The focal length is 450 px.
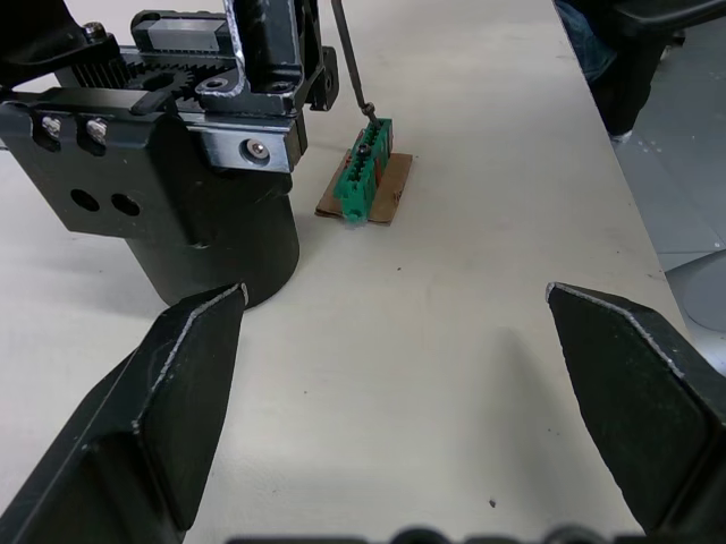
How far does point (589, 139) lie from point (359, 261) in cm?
11.3

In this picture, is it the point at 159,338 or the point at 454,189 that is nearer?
the point at 159,338

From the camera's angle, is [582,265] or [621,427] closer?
[621,427]

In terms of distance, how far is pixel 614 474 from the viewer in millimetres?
77

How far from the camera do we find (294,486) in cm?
10.1

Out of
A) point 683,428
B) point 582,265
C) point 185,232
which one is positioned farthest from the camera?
point 582,265

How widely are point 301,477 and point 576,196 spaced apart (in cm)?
13.1

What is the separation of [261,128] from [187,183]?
0.75 inches

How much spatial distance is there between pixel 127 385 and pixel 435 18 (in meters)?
0.291

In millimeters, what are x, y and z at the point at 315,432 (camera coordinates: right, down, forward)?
(-12, 40, 110)

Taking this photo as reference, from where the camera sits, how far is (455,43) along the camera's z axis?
256 mm

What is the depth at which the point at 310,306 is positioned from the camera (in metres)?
0.136

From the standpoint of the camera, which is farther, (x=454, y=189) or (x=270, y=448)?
(x=454, y=189)

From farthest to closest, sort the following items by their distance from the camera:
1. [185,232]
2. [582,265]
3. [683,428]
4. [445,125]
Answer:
[445,125], [582,265], [185,232], [683,428]

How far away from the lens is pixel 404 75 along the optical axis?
233 mm

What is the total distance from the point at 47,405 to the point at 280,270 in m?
0.072

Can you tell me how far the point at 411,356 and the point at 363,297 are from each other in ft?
0.082

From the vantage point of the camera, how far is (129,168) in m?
0.085

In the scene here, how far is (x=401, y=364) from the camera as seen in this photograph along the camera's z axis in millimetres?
121

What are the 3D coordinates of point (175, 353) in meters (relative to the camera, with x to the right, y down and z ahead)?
(-0.029, 0.013, 0.067)

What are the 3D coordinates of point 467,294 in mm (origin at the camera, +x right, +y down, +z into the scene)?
(31, 8, 134)

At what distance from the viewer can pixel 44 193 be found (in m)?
0.096

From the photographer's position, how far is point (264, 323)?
13.3 cm
